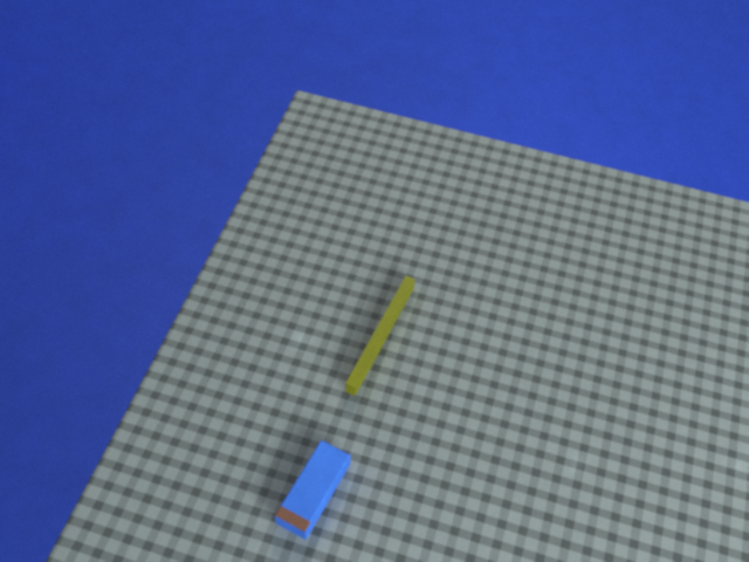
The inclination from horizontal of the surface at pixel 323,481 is 0°.
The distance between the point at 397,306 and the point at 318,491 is 17.1 centimetres.
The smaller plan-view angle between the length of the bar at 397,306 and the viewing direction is 23°.
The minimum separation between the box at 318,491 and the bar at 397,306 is 5.2 centimetres.
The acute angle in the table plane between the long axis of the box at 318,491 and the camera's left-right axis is 62°.
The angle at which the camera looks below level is 55°.
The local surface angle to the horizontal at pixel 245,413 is 0°.
